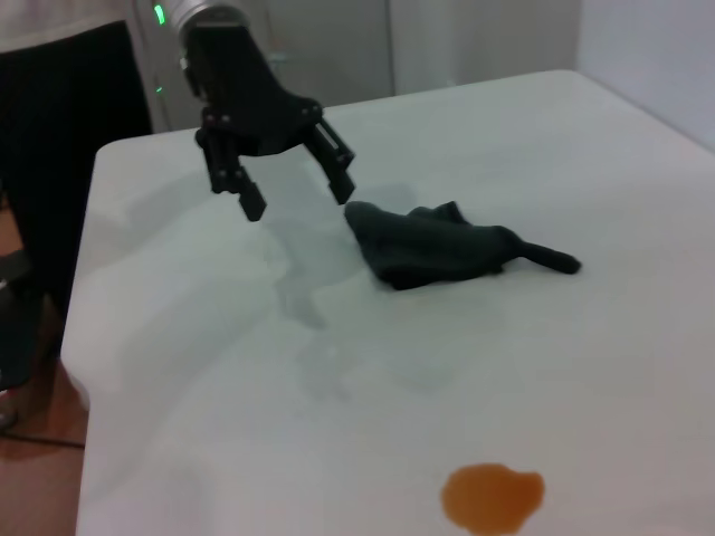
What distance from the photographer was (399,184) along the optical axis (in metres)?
0.64

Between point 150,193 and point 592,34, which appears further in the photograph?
point 592,34

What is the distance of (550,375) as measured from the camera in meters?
0.43

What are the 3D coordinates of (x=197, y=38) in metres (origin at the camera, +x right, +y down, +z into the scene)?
(-0.108, -0.148, 0.437)

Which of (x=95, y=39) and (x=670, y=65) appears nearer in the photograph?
(x=670, y=65)

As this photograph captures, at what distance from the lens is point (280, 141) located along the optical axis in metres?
0.46

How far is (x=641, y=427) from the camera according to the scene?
15.33 inches

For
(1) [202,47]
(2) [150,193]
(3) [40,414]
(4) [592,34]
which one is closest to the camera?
(1) [202,47]

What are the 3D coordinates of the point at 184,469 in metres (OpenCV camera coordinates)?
(-0.101, 0.112, 0.381)

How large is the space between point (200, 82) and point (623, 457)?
13.53 inches

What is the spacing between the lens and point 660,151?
0.67 m

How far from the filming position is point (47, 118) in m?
1.24

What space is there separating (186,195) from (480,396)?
368 millimetres

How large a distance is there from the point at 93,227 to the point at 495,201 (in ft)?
1.18

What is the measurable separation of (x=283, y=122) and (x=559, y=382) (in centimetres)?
24.6

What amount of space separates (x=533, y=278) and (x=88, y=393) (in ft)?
1.05

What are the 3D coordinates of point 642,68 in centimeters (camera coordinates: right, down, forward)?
(29.9, -21.7, 73.5)

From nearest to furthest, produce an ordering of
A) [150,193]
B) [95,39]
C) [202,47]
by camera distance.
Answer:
[202,47], [150,193], [95,39]

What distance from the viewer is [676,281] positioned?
49.6 cm

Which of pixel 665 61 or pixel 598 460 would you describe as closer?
pixel 598 460

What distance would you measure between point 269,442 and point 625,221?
0.35 metres

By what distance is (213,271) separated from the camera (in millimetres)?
540

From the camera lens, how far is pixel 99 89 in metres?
1.27
